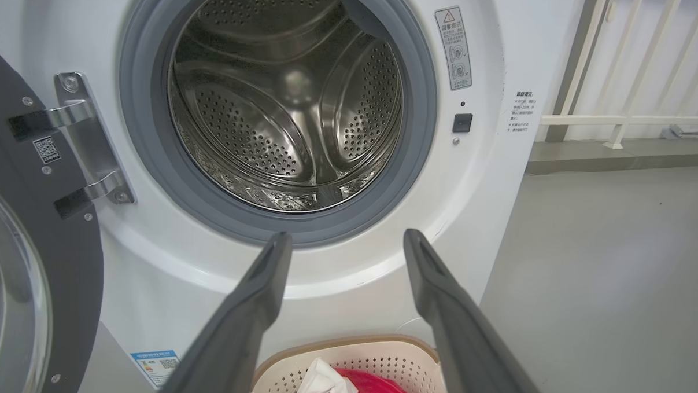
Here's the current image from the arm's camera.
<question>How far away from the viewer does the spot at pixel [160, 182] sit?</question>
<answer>12.8 in.</answer>
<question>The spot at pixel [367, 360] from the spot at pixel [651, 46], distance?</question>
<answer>66.9 in.</answer>
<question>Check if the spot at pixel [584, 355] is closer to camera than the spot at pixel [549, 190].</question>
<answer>Yes.</answer>
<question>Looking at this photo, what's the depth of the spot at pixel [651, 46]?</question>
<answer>43.6 in.</answer>
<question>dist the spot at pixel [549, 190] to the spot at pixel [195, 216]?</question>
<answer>53.3 in.</answer>
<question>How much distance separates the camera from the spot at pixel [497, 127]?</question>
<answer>12.5 in.</answer>
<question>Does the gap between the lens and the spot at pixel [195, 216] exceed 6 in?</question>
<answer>Yes.</answer>
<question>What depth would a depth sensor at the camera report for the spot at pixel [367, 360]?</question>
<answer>18.5 in.</answer>
